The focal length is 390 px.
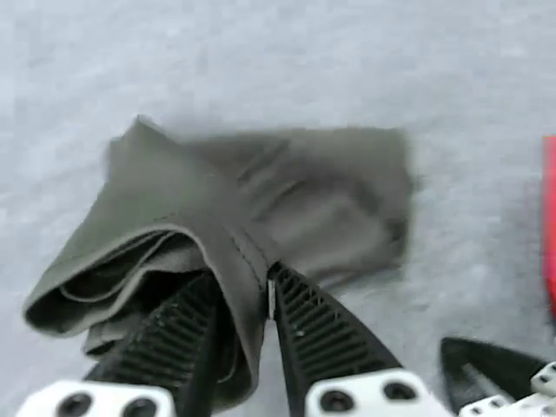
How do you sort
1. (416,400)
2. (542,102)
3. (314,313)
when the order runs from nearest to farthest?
(416,400), (314,313), (542,102)

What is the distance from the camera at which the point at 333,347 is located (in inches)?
3.46

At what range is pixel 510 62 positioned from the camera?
301 mm

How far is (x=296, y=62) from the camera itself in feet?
0.925

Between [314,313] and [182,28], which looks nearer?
[314,313]

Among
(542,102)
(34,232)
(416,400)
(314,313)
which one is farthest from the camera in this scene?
(542,102)

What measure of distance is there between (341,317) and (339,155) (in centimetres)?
18.5

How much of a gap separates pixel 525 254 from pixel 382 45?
183mm

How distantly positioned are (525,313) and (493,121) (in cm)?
14.0

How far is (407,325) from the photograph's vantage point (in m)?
0.268

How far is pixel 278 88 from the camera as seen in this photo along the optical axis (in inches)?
10.96

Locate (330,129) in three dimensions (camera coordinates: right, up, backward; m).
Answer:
(0.045, 0.053, -0.279)

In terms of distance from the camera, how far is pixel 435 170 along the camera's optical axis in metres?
0.286

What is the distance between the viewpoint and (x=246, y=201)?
250mm

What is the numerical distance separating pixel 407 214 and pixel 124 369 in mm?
235

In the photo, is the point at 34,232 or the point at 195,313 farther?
the point at 34,232

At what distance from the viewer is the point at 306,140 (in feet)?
0.884

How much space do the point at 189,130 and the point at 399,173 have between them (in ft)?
0.488

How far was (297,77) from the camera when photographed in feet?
0.922

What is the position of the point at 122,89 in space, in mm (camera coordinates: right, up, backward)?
(-98, 78, -269)

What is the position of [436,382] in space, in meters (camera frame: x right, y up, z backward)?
(0.113, -0.119, -0.264)

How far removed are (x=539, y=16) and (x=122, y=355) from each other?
0.376 m

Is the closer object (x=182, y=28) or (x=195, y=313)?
(x=195, y=313)
